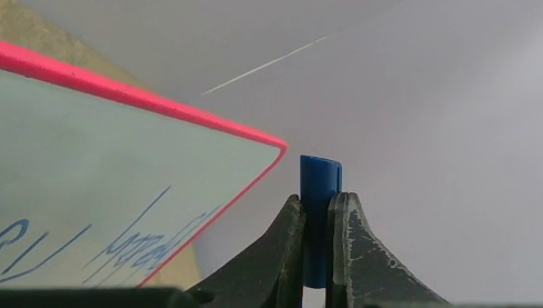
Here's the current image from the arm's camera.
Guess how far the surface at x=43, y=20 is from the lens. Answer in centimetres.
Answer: 69.8 cm
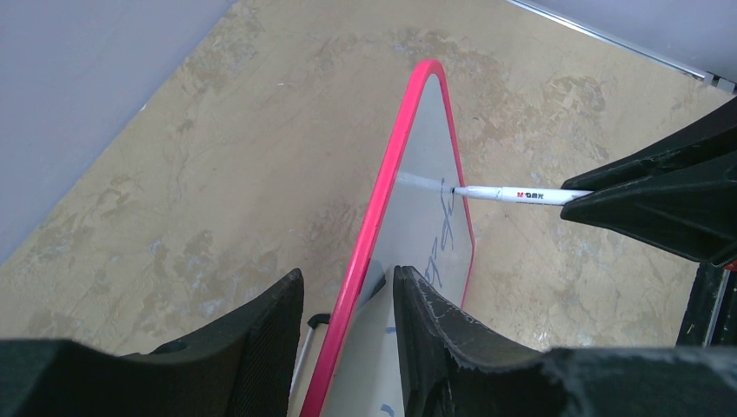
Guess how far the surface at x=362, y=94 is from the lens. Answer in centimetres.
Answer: 49.8 cm
